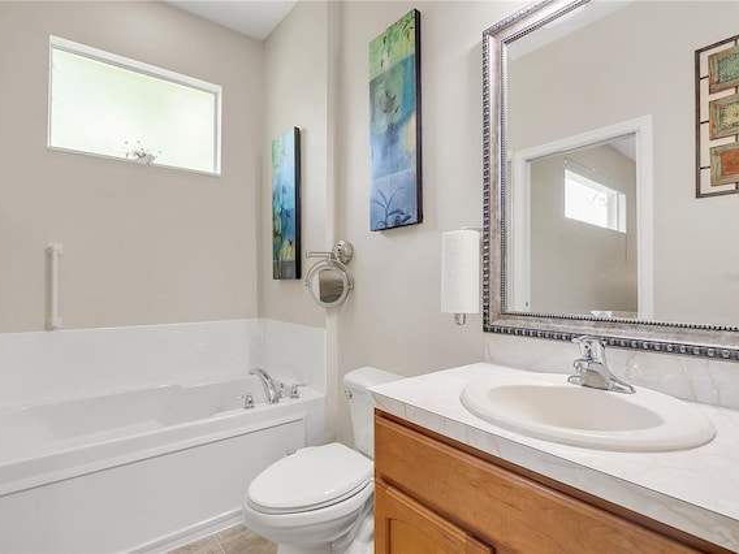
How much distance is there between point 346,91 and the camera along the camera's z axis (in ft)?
7.00

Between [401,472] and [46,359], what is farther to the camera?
[46,359]

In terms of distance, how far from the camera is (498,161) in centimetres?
133

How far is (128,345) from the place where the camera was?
233 centimetres

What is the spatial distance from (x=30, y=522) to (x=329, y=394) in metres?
1.37

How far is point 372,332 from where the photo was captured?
6.30 feet

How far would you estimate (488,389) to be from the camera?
0.98 metres

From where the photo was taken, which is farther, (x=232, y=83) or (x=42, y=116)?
(x=232, y=83)

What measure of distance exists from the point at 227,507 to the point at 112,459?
616 mm

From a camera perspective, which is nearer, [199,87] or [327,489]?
[327,489]

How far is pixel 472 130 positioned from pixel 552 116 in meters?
0.28

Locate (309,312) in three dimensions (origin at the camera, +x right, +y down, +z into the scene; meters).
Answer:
(-0.38, 0.22, 2.32)

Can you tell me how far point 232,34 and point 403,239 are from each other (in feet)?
7.42

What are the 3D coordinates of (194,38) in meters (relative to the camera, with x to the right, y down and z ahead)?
(-1.24, -1.68, 2.58)

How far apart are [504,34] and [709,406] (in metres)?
1.26

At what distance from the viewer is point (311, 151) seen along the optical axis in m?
2.33

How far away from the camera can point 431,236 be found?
160 centimetres

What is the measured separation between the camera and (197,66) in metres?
2.60

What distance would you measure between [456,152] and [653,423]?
42.6 inches

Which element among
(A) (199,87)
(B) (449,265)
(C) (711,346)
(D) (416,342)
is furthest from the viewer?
(A) (199,87)

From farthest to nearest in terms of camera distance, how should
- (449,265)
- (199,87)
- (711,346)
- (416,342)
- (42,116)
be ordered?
(199,87), (42,116), (416,342), (449,265), (711,346)

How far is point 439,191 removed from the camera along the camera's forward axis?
5.13 ft

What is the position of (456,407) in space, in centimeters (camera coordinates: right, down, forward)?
(20, 30, 87)
